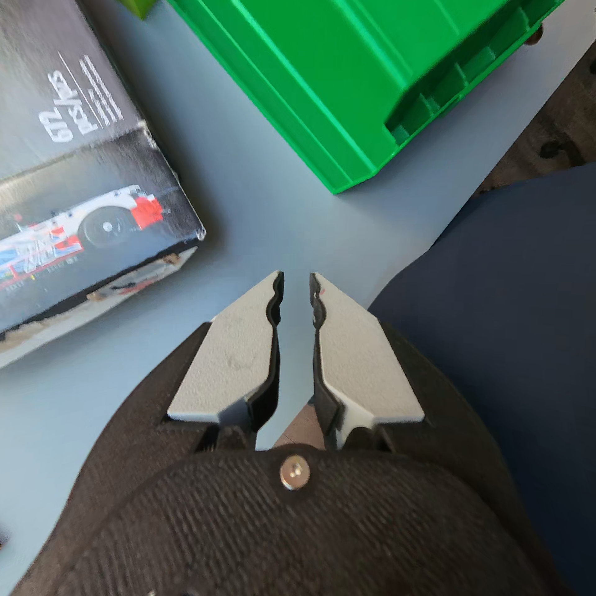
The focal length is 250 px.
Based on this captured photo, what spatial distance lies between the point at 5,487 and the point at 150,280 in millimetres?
201

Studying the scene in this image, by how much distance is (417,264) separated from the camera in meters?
0.220

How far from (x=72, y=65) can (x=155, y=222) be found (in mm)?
90

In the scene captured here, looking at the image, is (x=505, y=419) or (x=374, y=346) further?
(x=505, y=419)

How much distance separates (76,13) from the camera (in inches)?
5.09

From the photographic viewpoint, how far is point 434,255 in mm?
211

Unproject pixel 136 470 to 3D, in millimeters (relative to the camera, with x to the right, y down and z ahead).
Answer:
(-35, 37, 53)

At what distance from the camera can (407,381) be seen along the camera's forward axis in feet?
0.238

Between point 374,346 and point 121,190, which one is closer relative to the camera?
point 374,346

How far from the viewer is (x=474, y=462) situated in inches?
2.17

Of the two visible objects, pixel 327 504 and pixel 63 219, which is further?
pixel 63 219

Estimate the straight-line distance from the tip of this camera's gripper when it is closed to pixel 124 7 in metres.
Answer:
0.256

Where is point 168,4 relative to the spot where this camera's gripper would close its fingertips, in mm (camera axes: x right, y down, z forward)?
(-104, -222, 49)

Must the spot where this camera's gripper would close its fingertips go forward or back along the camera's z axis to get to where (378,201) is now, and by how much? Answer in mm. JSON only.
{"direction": "forward", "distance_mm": 77}

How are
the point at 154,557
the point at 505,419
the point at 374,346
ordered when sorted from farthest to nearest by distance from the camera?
the point at 505,419, the point at 374,346, the point at 154,557

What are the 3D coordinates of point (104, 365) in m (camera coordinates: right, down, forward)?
(-0.151, 0.053, 0.195)

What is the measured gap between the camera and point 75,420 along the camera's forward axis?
0.192 metres

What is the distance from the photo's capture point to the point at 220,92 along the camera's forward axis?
0.208 metres

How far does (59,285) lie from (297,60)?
18.9 cm

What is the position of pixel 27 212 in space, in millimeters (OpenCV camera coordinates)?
(-135, -43, 125)

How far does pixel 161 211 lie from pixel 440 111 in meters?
0.176

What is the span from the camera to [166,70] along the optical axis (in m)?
0.201

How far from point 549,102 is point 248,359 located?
1860 millimetres

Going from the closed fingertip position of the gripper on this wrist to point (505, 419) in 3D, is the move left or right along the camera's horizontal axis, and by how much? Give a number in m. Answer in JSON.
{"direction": "right", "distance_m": 0.095}

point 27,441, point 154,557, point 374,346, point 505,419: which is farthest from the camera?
point 27,441

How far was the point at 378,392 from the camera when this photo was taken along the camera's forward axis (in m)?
0.069

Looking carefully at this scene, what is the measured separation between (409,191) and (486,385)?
180 mm
